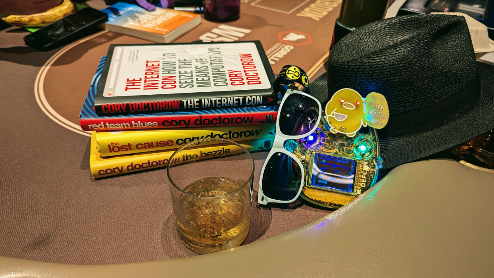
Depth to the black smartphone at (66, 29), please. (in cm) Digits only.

74.6

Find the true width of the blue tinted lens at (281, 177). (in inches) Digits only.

2.0

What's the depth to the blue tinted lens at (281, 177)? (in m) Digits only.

0.455

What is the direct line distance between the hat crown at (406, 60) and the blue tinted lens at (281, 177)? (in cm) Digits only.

18.0

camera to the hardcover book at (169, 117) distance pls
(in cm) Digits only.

48.4

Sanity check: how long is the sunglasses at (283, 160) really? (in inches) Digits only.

4.8

